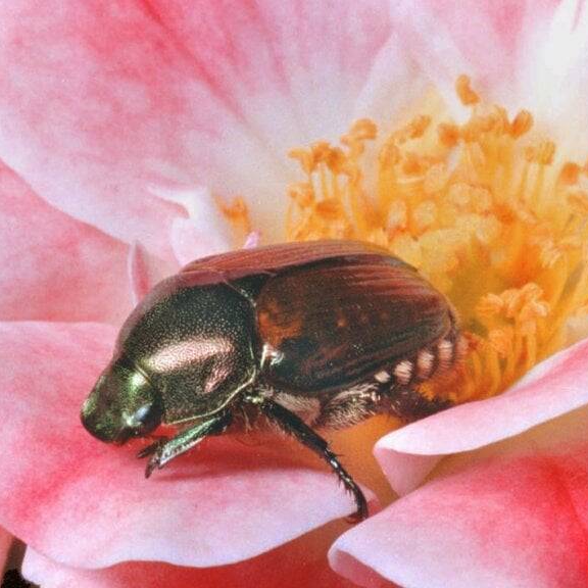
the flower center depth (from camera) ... 74 mm
